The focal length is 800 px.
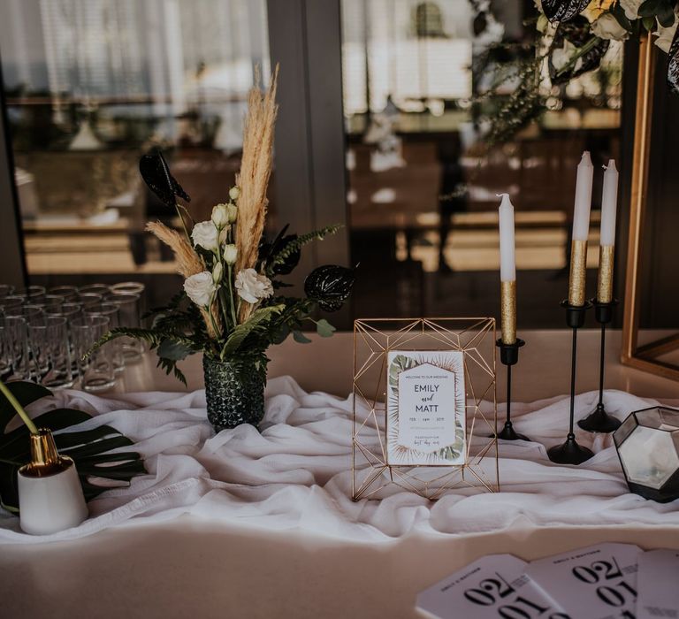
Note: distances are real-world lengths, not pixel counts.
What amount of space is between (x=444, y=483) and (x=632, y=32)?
800mm

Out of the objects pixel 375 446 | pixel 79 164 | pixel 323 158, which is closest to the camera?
pixel 375 446

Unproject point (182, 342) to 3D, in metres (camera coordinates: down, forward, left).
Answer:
(0.05, 1.21, 0.24)

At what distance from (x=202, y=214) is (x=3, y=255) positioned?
29.1 inches

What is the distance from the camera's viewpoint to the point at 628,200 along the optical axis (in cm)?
270

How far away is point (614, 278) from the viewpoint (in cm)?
276

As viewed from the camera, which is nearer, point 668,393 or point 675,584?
point 675,584

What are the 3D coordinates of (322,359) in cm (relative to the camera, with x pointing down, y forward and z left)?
(11, 169, 4)

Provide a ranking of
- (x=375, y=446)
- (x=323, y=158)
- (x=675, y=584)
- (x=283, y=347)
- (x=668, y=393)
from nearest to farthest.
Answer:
(x=675, y=584) → (x=375, y=446) → (x=668, y=393) → (x=283, y=347) → (x=323, y=158)

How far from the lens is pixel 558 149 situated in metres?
2.98

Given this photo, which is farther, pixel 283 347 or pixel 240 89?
pixel 240 89

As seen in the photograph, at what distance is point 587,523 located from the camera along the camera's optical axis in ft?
3.27

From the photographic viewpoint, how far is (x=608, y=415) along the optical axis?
4.21 ft

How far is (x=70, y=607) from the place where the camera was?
2.87 ft

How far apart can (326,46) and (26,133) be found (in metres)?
1.28

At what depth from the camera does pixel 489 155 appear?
2.97 m

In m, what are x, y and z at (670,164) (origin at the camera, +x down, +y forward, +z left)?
(-0.50, 2.75, -1.14)

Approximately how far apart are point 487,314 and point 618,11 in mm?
1936

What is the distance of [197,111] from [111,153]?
39 centimetres

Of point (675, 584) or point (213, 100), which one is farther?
point (213, 100)

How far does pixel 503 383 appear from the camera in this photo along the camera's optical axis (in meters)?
1.50

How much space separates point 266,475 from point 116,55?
2.30m

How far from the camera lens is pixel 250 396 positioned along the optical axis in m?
1.27
